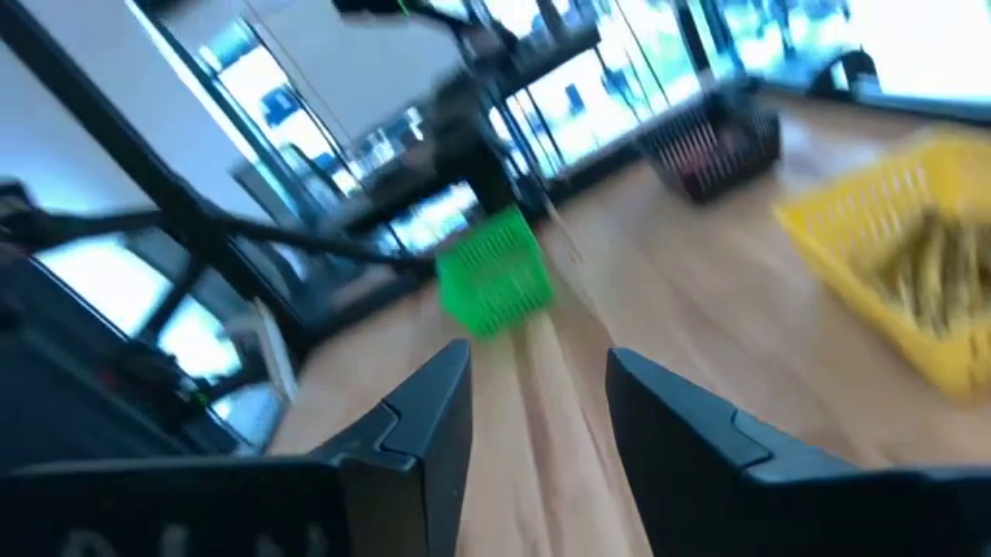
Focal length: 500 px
The along-axis distance from the fingertips to the black plastic bin @ (703, 167) works out to 38 cm.
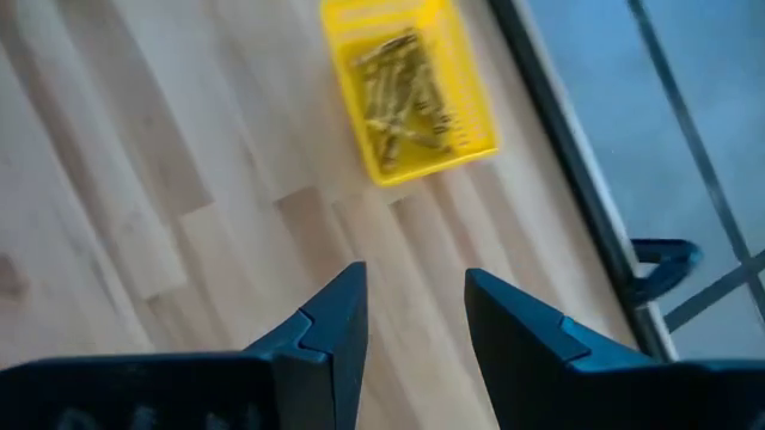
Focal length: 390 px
The along-axis distance from the fingertips to the yellow bin @ (362, 22) works out to 27 cm.
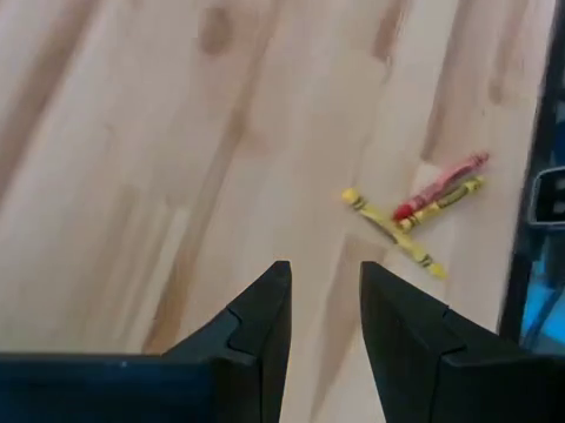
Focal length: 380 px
The along-axis distance from the fingertips to the red crayon @ (476, 160) works out to 18 cm.
